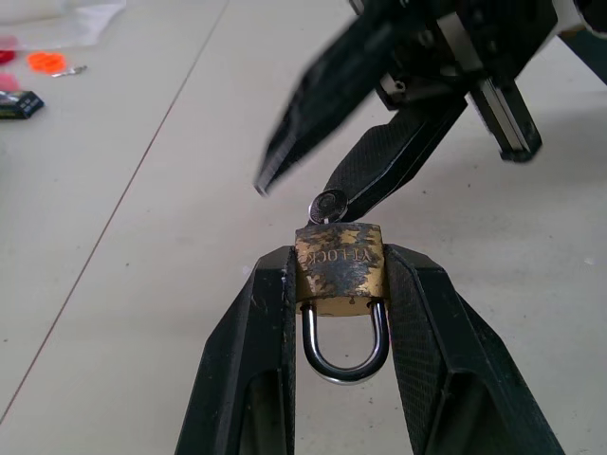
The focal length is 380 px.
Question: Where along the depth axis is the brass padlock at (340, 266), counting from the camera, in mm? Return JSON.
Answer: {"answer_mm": 90}

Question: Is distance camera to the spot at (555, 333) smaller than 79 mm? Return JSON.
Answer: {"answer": false}

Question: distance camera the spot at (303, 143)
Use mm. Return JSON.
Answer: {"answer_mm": 108}

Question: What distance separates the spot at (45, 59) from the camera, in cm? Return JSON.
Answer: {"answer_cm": 42}

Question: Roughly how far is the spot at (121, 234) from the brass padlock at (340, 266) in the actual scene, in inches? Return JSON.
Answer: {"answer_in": 8}

